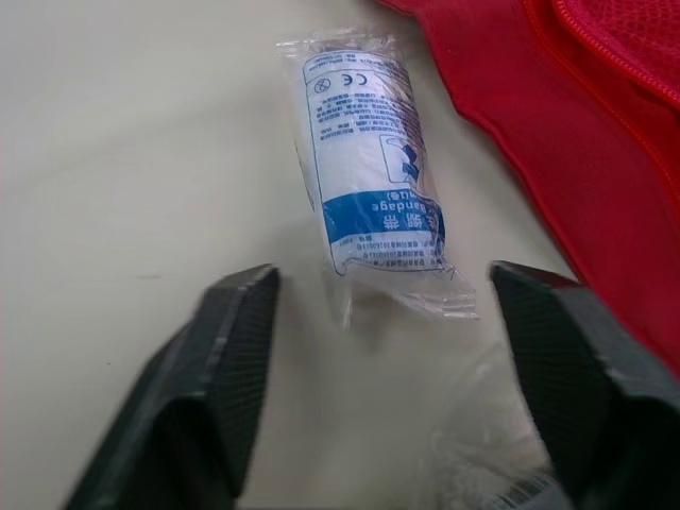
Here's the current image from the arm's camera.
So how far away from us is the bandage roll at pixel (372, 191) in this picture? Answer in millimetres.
103
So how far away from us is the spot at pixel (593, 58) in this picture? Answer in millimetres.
129
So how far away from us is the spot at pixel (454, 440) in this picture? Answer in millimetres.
97
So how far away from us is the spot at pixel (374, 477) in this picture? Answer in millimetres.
91
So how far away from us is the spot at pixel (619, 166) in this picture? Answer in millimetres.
123
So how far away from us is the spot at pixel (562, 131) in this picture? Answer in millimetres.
129
